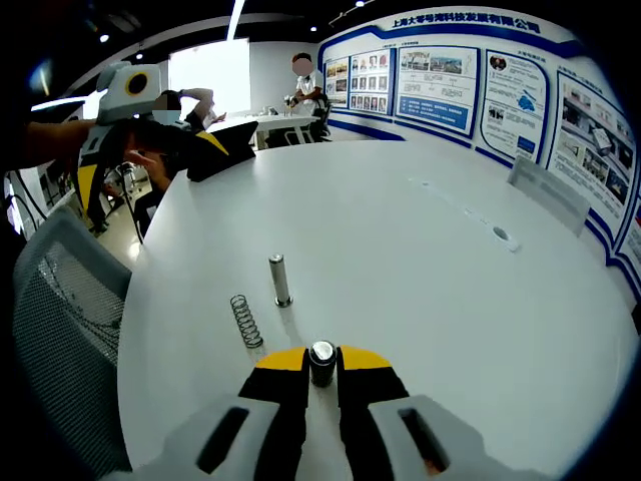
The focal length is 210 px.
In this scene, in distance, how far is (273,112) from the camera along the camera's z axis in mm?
2791

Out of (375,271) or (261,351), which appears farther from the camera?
(375,271)

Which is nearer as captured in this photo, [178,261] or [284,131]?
[178,261]

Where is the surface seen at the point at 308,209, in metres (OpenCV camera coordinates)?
(-0.024, -0.060, 0.330)

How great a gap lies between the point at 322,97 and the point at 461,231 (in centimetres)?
272.2

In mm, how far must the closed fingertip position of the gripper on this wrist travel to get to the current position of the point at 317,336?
45

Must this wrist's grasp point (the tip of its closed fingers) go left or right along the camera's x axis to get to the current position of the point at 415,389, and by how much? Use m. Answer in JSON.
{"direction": "right", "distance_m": 0.067}

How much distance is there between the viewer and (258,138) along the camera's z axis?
2990 mm

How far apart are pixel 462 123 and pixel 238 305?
241.0cm

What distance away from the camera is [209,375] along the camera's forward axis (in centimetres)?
13.1

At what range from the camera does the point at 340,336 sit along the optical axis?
168 millimetres

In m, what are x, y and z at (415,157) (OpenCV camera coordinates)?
(0.321, -0.319, 0.651)

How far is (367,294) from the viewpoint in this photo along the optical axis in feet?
0.668

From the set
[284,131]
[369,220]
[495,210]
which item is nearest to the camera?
[369,220]

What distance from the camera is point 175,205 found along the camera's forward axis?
36.4 cm

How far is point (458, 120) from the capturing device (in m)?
1.568

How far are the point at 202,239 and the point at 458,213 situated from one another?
1.442ft

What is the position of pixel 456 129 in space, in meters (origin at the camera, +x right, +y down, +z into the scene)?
(1.384, -1.242, 1.643)

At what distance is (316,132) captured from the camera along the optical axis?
2.326 m

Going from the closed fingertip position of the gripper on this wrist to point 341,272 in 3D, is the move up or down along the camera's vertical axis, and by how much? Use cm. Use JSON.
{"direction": "up", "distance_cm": 3.6}

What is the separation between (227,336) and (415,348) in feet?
0.536

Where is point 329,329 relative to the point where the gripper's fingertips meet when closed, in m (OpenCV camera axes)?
(0.000, 0.008, 0.048)

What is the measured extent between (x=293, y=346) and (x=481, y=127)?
2.314 metres

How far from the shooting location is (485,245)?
270mm

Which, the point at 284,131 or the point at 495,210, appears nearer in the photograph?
the point at 495,210

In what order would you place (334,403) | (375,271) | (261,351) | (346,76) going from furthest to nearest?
(346,76) > (375,271) > (261,351) > (334,403)
